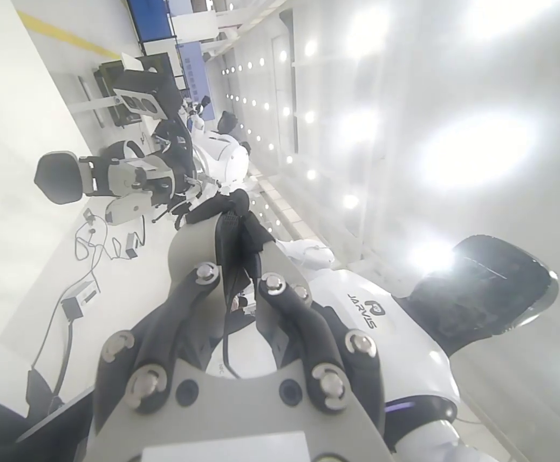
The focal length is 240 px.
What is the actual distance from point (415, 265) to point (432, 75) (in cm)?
295.2

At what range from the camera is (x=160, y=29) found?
4889 millimetres

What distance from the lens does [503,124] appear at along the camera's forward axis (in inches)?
127.85

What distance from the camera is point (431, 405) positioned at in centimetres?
41.6

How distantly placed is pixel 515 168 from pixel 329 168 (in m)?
2.912

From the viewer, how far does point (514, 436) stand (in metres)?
3.772

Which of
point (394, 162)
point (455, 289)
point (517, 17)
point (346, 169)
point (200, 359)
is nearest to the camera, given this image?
point (200, 359)

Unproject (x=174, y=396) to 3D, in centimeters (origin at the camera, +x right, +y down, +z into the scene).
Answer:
(-2.7, 4.1, 5.9)

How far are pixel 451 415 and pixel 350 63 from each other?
5.322 metres

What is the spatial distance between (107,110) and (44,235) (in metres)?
3.054

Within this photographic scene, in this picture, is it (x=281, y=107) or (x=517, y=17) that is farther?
(x=281, y=107)

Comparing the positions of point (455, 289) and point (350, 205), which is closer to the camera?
point (455, 289)

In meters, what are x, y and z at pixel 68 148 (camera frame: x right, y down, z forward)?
(-0.541, -0.211, 0.532)

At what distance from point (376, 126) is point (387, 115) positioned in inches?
9.46

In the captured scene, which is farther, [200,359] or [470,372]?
[470,372]

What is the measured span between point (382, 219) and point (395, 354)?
15.760ft

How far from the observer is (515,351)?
3.541m

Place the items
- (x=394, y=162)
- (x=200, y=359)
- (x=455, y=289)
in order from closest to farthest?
(x=200, y=359), (x=455, y=289), (x=394, y=162)

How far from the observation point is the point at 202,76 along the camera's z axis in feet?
18.897

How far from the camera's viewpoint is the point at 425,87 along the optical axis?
373.6 cm

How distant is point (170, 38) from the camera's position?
5.051 metres

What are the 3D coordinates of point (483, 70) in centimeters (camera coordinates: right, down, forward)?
(240.3, -194.4, 323.0)

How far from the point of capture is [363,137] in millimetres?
4695
